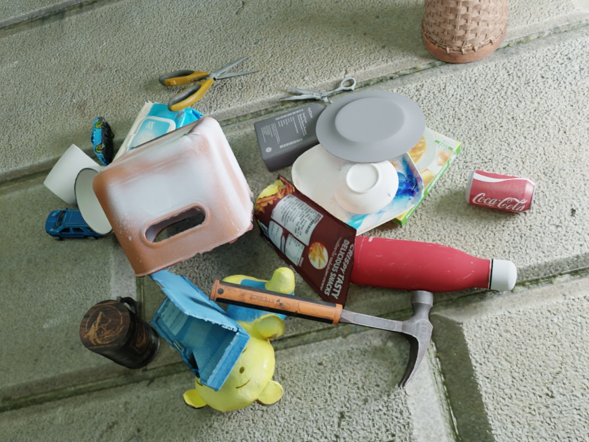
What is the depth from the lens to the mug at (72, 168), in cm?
114.4
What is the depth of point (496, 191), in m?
0.915
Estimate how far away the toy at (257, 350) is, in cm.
91.0
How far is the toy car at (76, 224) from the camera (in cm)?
110.6
